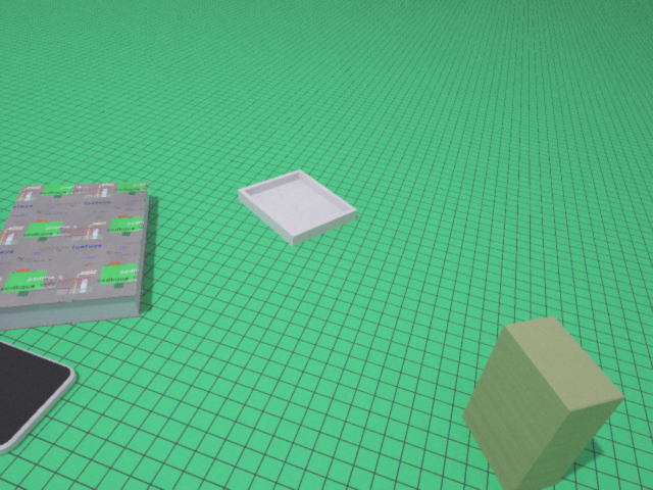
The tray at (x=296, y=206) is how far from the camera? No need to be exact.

21 in

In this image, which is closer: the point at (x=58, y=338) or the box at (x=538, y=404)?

The box at (x=538, y=404)

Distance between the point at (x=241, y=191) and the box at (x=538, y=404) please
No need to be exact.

15 in

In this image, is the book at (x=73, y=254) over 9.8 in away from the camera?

Yes

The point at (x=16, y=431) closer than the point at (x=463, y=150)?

Yes

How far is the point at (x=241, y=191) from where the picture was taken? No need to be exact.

21 in

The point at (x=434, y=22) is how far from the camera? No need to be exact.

51 in

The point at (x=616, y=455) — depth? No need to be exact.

13 in

